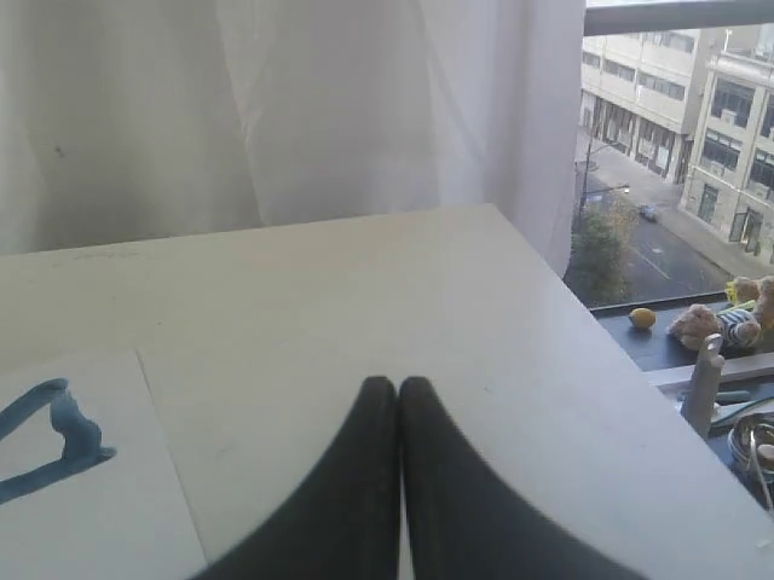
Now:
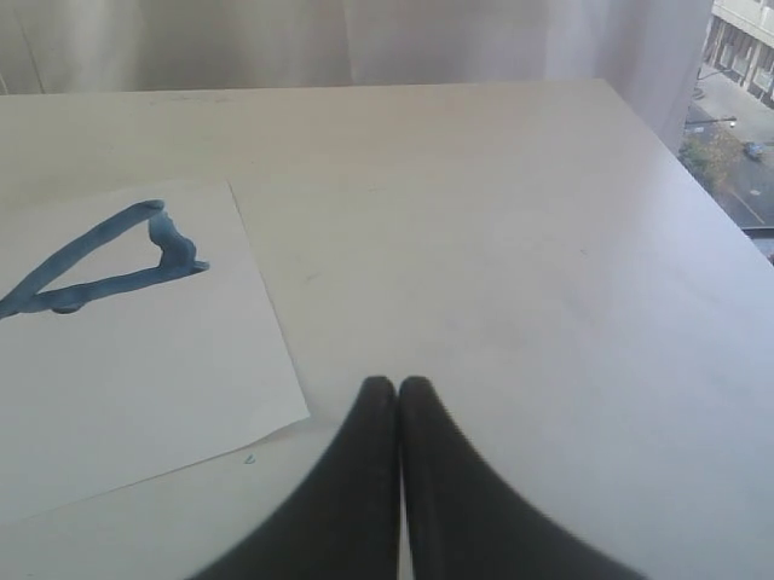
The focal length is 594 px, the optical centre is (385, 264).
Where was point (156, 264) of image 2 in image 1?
[59, 455]
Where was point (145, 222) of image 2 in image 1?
[47, 407]
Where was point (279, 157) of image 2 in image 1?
[187, 312]
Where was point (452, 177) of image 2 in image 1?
[358, 314]
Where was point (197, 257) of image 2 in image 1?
[103, 443]
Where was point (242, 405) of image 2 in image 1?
out of view
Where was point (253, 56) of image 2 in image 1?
[158, 203]
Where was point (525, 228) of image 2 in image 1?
[428, 363]
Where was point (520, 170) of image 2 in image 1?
[421, 300]
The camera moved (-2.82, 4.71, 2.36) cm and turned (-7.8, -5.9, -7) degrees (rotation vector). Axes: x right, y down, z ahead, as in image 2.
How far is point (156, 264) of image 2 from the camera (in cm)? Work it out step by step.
Same point in image 1: (59, 455)
Lens distortion: small
Without the rotation = (59, 455) rotated by (7.8, 5.9, 7) degrees = (128, 328)
Shift in y = 328 - 264 = 64 px
Pixels from centre = 328 - 264 = 64 px
Depth = (focal length × move down - pixels from centre × move ahead) / shift = (594 × 4.71 - 64 × 2.36) / 64 = (2797.74 - 151.04) / 64 = 2646.7 / 64 = 41.4 cm
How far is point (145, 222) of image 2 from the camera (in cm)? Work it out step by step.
Same point in image 1: (47, 407)
Lens distortion: small
Without the rotation = (47, 407) rotated by (7.8, 5.9, 7) degrees = (120, 283)
Shift in y = 283 - 222 = 61 px
Pixels from centre = 283 - 264 = 19 px
Depth = (focal length × move down - pixels from centre × move ahead) / shift = (594 × 4.71 - 19 × 2.36) / 61 = (2797.74 - 44.84) / 61 = 2752.9 / 61 = 45.1 cm
